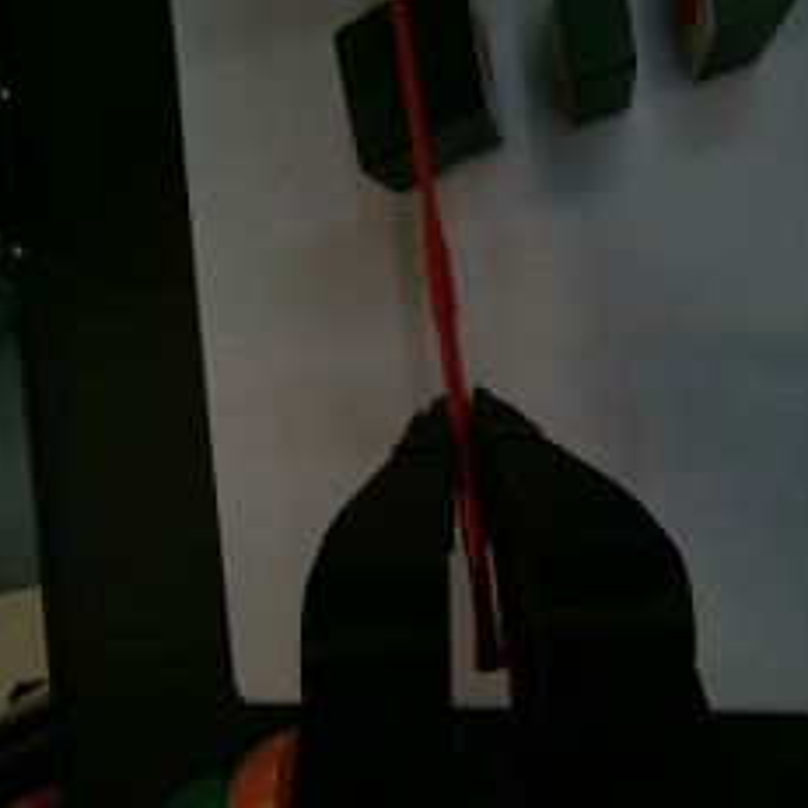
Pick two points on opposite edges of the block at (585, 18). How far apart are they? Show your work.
Actual size ≈ 1.8 cm
Edges: (559, 22), (628, 13)
Size in the image = √((628 − 559)² + (22 − 13)²) = 70 px
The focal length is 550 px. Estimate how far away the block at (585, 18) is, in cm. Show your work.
Depth = focal length × actual size ÷ size in the image = 550 × 1.8 ÷ 70 = 14.1 cm
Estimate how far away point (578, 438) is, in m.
0.183
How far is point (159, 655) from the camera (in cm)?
22.9
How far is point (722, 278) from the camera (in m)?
0.170
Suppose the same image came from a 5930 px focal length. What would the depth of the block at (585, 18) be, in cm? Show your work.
Depth = focal length × actual size ÷ size in the image = 5930 × 1.8 ÷ 70 = 152.5 cm
